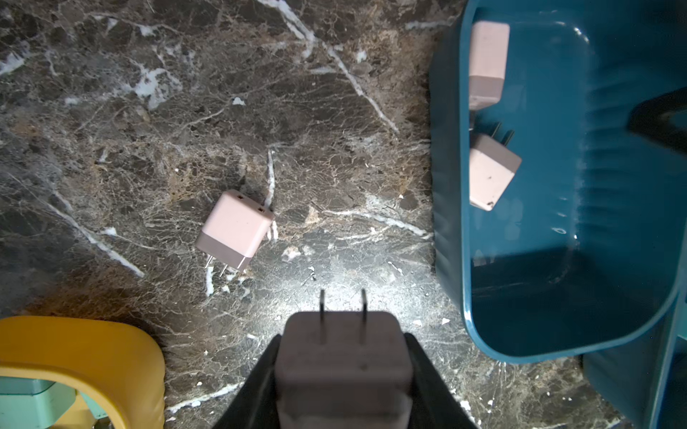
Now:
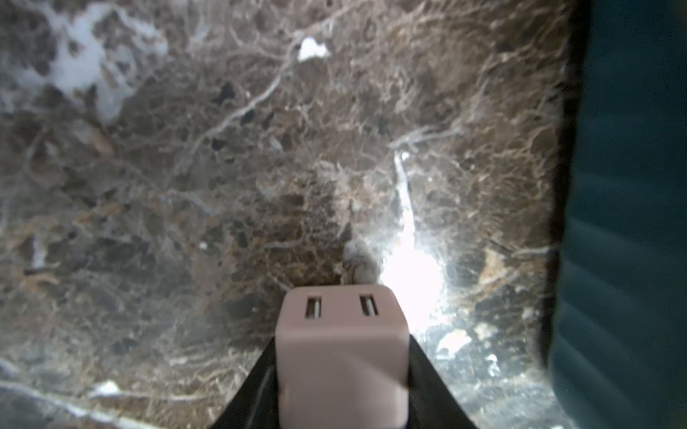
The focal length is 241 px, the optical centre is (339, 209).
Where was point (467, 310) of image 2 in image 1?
[298, 236]
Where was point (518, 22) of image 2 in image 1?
[323, 110]
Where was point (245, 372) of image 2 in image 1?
[181, 241]
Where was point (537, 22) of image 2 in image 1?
[332, 112]
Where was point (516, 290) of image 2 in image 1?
[324, 231]
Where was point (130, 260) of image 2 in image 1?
[142, 168]
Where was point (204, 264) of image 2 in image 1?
[175, 178]
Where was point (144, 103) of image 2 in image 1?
[167, 106]
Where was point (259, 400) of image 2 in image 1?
on the gripper
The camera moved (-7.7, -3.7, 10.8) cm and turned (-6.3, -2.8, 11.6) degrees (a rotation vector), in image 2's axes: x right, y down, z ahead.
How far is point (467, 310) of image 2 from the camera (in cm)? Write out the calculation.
Match in image 1: (298, 236)
Lens distortion: small
Corrected for the turn = (298, 236) rotated by (6.3, 2.8, -11.6) degrees = (314, 216)
Parallax in x = 314 − 467 = -153 px
Pixels from centre = 314 − 339 = -25 px
Depth = (focal length × move right − pixels from centre × move ahead) ÷ parallax = (241 × (-7.7) − (-25) × 10.8) ÷ (-153) = (-1855.7 − (-270)) ÷ (-153) = -1585.7 ÷ (-153) = 10.4 cm
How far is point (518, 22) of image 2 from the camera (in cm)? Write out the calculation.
Match in image 1: (323, 110)
Lens distortion: small, but non-square pixels can throw off triangulation
Depth by eye ≈ 7.5 cm
